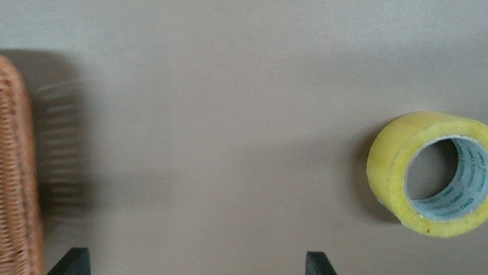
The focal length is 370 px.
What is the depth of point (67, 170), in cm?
37.0
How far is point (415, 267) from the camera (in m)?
0.39
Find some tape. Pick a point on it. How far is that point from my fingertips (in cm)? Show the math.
Where the fingertips would meet: at (198, 271), depth ≈ 16.4 cm
Tape: at (467, 203), depth ≈ 33.9 cm
Forward = object depth - fingertip depth = 33.9 - 16.4 = 17.5 cm
Right of the fingertips ≈ 24.0 cm
Down from the fingertips ≈ 0.4 cm
Distance = √(forward² + right² + down²) = √(17.5² + 24.0² + 0.4²) = 29.7 cm
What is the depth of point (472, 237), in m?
0.38
